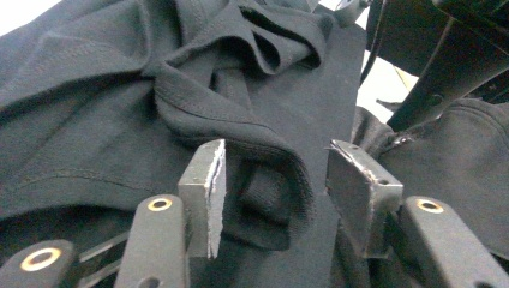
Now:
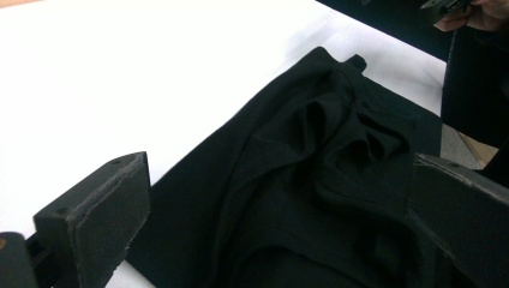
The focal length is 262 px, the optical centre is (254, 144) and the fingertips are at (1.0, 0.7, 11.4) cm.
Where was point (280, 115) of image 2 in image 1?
[113, 7]
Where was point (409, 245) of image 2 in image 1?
[296, 177]
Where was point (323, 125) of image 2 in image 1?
[179, 18]
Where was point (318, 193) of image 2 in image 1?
[162, 115]
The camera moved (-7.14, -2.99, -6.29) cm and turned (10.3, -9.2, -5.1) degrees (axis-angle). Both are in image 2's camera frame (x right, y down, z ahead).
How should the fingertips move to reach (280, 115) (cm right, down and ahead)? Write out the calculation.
Match in image 1: (113, 7)
Lens distortion: small
Corrected for the turn = (113, 7) rotated by (-10.3, 9.2, 5.1) degrees = (180, 60)
Parallax in x = 180 - 280 = -100 px
Pixels from centre = 180 - 254 = -74 px
Depth = (focal length · move right - pixels from centre · move ahead) / parallax = (262 · (-7.14) - (-74) · (-6.29)) / (-100) = (-1870.68 - 465.46) / (-100) = -2336.14 / (-100) = 23.4 cm
Right of the camera = (x - centre x) · depth / focal length = (280 - 254) · 23.4 / 262 = 2.3 cm
Down from the camera = (y - centre y) · depth / focal length = (115 - 144) · 23.4 / 262 = -2.6 cm
Offset = (right, down, depth) - fingertips = (2.3, -2.6, 23.4) - (1.0, 0.7, 11.4) = (1.3, -3.3, 12.0) cm
Would closing now pinch that exact spot? no
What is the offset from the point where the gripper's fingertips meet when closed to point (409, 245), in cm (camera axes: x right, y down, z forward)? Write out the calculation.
Match in image 1: (296, 177)
Lens distortion: small
Corrected for the turn = (296, 177) rotated by (-10.3, 9.2, 5.1) degrees = (338, 235)
Parallax in x = 338 - 409 = -71 px
Pixels from centre = 338 - 254 = 84 px
Depth = (focal length · move right - pixels from centre · move ahead) / parallax = (262 · (-7.14) - 84 · (-6.29)) / (-71) = (-1870.68 - (-528.36)) / (-71) = -1342.32 / (-71) = 18.9 cm
Right of the camera ≈ 11.4 cm
Down from the camera ≈ 7.4 cm
Offset = (right, down, depth) - fingertips = (11.4, 7.4, 18.9) - (1.0, 0.7, 11.4) = (10.4, 6.7, 7.5) cm
Would closing now pinch that exact spot? no
